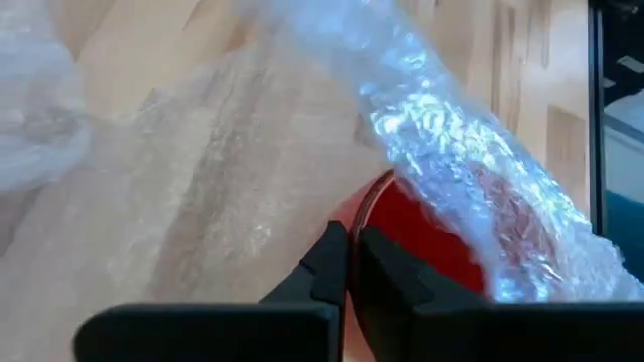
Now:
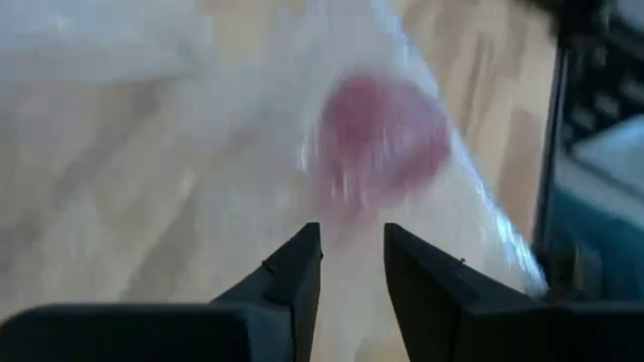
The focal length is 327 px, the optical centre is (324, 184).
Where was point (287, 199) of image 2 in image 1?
hidden
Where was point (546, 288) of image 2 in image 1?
hidden
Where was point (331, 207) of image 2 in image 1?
hidden
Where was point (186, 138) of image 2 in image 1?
[72, 257]
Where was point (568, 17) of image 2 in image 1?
out of view
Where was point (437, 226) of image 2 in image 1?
hidden
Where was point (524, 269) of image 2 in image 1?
hidden
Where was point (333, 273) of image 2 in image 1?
out of view
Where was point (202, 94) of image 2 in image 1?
[86, 170]
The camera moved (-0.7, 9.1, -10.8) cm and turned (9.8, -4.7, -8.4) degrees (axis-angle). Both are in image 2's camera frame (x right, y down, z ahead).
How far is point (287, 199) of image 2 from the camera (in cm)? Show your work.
In image 1: hidden, so can't triangulate
Depth by eye ≈ 28.8 cm
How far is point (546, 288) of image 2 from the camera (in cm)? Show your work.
In image 1: hidden, so can't triangulate
Depth by eye ≈ 31.2 cm
